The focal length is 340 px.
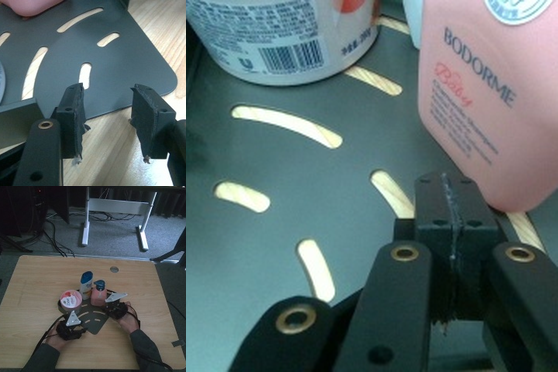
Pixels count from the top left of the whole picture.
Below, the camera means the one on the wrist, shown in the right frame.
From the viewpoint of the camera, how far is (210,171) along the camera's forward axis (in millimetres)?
152

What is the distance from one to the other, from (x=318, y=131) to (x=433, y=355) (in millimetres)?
104

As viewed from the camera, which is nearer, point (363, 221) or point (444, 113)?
point (444, 113)

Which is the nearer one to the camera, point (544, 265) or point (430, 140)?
point (544, 265)

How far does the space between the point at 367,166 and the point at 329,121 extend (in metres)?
0.03

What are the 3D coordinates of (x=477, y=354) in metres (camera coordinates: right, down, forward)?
(0.032, 0.051, 0.100)

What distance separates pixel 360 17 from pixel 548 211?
11.6cm

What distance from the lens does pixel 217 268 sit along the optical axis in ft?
0.43

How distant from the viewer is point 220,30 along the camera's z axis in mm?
144

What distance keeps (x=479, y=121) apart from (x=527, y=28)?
2.4cm

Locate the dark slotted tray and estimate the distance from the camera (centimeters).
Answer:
(236,233), 13.8 centimeters

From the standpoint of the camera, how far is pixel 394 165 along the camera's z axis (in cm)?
14.5

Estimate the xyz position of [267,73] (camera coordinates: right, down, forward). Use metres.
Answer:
(-0.047, -0.051, 0.160)

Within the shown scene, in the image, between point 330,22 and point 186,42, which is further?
point 186,42

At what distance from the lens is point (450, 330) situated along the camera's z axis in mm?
95

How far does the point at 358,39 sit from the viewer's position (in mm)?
158

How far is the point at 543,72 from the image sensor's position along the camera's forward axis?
0.07 metres

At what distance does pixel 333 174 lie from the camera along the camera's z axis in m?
0.15
